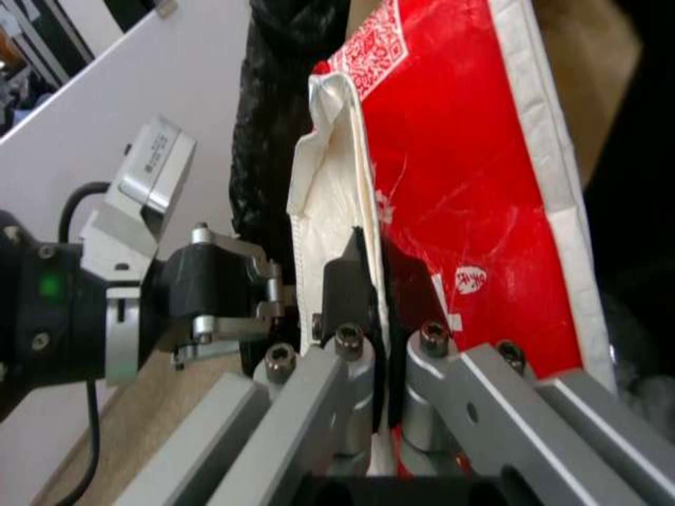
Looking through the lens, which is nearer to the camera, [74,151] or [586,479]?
[586,479]

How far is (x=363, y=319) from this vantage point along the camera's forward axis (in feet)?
0.32

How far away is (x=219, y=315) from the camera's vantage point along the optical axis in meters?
0.16

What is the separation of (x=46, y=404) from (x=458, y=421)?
2.770ft

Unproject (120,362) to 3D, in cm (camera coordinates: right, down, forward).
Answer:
(-9.9, 3.7, 15.4)

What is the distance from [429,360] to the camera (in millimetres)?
86

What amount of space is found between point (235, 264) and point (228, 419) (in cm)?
11.4

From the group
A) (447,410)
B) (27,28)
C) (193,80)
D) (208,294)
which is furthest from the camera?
(27,28)

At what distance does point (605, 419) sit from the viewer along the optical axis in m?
0.07

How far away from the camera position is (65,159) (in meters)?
0.61

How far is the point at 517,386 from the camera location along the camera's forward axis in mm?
71

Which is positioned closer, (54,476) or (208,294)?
(208,294)

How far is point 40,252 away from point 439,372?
0.16m

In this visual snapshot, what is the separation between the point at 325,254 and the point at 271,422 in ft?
0.31

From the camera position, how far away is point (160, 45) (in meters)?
0.69

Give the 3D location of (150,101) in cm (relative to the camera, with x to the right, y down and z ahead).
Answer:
(-38.5, -23.4, 69.7)

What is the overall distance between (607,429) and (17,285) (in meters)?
0.19

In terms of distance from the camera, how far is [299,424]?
0.07 meters

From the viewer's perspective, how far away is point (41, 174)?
1.926ft

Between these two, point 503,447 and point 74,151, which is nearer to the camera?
point 503,447

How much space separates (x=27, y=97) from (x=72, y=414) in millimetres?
1474

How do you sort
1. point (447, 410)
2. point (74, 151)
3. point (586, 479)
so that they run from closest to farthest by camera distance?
point (586, 479) → point (447, 410) → point (74, 151)

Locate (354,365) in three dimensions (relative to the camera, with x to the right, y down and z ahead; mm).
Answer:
(4, 21, 86)
